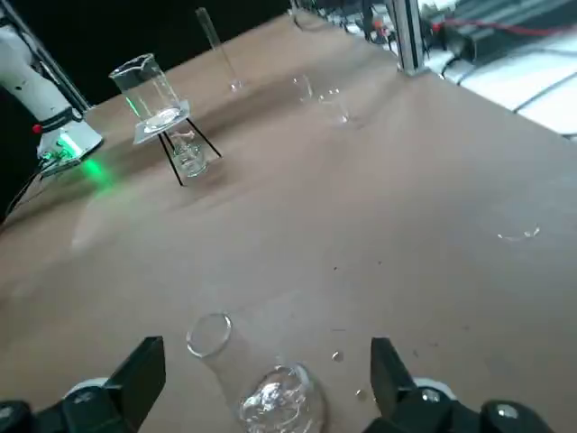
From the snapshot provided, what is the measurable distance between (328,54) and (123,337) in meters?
0.939

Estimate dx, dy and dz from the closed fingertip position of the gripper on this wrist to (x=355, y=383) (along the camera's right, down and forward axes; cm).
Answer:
(7.2, 10.5, 17.9)

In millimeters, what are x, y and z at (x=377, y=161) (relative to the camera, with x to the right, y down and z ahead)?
(145, -94, 579)

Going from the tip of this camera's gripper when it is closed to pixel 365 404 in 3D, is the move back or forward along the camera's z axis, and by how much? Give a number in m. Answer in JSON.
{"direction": "forward", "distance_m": 0.163}

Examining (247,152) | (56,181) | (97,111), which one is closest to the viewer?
(247,152)

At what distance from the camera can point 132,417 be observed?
0.111 metres

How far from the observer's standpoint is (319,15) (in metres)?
1.426

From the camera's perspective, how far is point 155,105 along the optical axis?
69.8 cm

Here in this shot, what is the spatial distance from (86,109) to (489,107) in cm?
181.8

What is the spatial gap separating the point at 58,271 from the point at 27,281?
0.078 meters

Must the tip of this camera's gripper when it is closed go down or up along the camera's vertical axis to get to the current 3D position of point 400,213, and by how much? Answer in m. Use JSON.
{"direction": "up", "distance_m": 0.061}

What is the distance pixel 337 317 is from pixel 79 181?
37.64 inches

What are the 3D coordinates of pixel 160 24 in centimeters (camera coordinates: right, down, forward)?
(-60.0, -89.9, 161.2)

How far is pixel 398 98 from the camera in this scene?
703mm

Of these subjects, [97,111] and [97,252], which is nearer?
[97,252]

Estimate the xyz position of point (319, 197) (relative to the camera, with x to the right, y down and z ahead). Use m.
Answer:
(0.048, -0.034, 0.564)

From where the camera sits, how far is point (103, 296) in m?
0.580

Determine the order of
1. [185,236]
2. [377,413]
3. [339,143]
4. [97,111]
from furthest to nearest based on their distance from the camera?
[97,111], [339,143], [185,236], [377,413]

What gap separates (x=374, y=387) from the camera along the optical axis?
0.131m

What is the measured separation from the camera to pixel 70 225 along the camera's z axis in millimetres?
830

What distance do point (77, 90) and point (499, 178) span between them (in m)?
1.884

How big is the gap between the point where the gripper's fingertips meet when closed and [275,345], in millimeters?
257

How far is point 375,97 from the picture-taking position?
2.437 ft

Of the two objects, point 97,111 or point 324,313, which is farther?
point 97,111

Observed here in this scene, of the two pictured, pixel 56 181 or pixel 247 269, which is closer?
pixel 247 269

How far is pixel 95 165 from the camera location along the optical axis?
1084 millimetres

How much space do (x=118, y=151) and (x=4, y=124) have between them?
0.434 metres
